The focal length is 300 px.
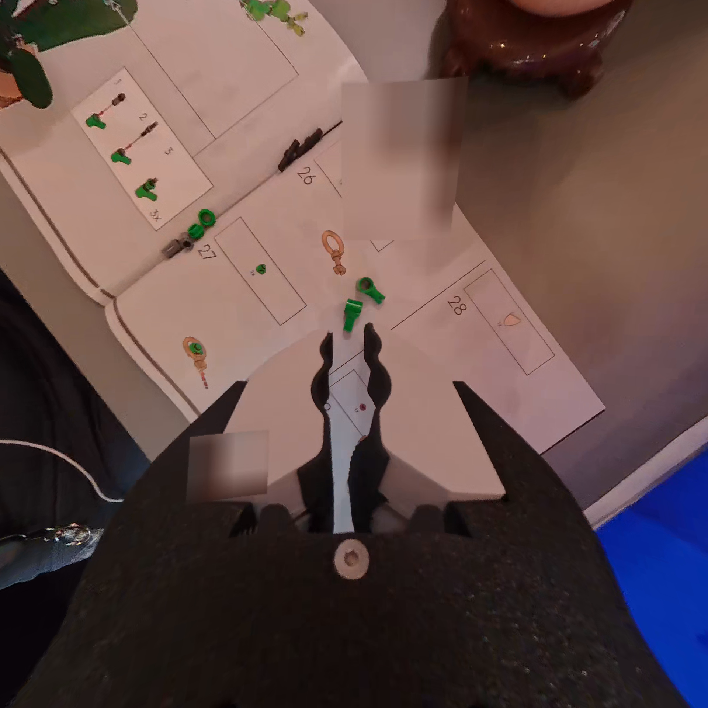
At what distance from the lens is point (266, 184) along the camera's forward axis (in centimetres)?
15.2

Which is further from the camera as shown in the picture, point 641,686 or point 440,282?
point 440,282

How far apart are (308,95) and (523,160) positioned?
113mm

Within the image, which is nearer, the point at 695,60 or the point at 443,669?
the point at 443,669

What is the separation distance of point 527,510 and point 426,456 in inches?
0.87

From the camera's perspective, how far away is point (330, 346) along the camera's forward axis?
0.396 feet

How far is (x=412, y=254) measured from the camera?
0.15 metres

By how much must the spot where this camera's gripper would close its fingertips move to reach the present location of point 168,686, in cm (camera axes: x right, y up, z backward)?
(-2.2, -5.2, 10.6)

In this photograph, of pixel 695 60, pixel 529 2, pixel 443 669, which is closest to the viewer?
pixel 443 669

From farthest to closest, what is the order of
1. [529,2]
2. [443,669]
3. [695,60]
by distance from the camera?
[695,60]
[529,2]
[443,669]

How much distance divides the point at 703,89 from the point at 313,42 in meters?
0.19

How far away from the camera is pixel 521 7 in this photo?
0.374ft

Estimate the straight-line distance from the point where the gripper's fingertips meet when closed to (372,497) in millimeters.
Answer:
86

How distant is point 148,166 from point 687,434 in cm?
30.3

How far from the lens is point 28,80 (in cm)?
15.5

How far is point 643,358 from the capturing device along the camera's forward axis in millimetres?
149

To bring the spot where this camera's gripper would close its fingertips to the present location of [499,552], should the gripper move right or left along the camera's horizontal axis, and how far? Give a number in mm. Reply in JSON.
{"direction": "right", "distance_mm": 26}

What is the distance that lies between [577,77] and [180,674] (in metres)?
0.23

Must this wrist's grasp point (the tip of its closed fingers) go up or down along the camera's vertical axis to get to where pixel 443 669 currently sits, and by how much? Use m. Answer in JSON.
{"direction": "down", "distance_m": 0.052}

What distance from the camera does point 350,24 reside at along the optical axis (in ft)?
0.49

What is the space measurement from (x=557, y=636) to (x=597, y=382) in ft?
0.48

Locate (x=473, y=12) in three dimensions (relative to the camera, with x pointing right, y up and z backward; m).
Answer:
(0.050, 0.143, -0.124)

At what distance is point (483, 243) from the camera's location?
0.15 meters

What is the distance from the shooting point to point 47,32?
154 millimetres

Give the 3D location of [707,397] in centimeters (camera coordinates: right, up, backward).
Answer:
(17.6, -2.2, -14.8)

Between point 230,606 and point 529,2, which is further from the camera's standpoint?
point 529,2

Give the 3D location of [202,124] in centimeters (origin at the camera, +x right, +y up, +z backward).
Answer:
(-7.8, 11.8, -15.3)
